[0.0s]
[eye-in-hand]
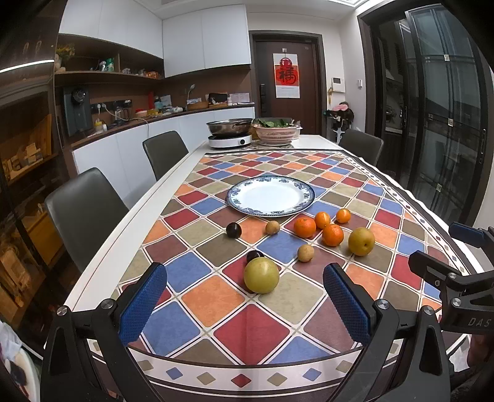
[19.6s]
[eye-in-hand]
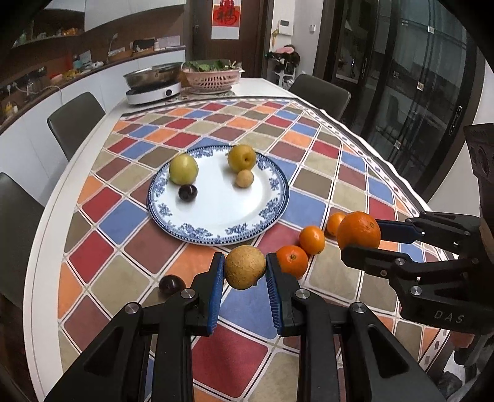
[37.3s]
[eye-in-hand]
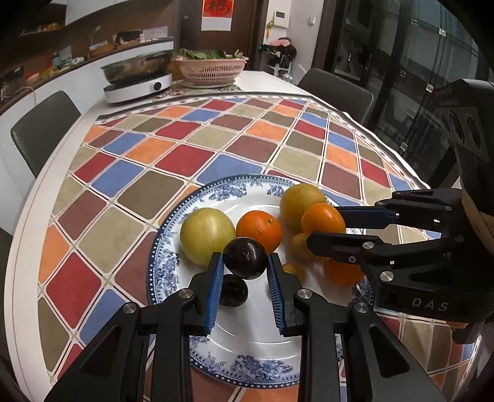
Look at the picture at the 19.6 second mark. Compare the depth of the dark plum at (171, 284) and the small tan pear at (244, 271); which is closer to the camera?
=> the small tan pear
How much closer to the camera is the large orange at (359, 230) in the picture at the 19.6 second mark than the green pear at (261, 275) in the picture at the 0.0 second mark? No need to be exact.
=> 104 mm
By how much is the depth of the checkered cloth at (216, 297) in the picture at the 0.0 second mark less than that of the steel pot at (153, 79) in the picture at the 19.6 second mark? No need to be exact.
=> 293 mm
